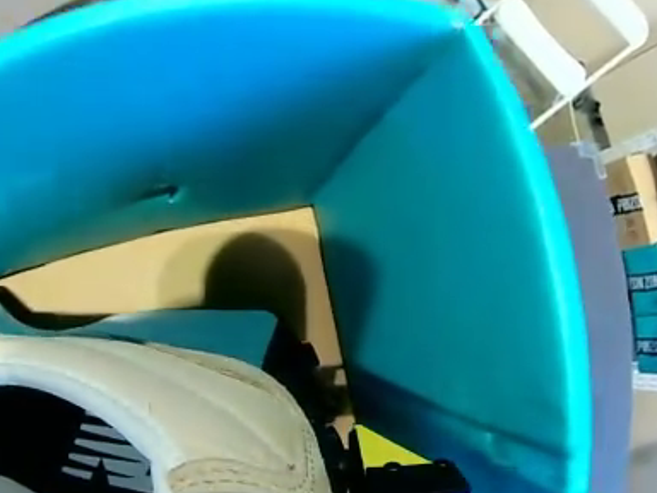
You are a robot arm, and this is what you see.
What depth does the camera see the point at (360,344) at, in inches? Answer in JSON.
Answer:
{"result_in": 6.1}
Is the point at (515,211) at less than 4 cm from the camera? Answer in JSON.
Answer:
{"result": false}
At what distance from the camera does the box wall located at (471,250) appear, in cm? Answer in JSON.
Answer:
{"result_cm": 7.8}
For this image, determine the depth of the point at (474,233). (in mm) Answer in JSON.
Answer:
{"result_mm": 76}
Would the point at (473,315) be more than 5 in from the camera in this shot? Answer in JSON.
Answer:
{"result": false}
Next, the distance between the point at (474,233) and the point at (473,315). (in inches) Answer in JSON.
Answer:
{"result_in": 0.8}
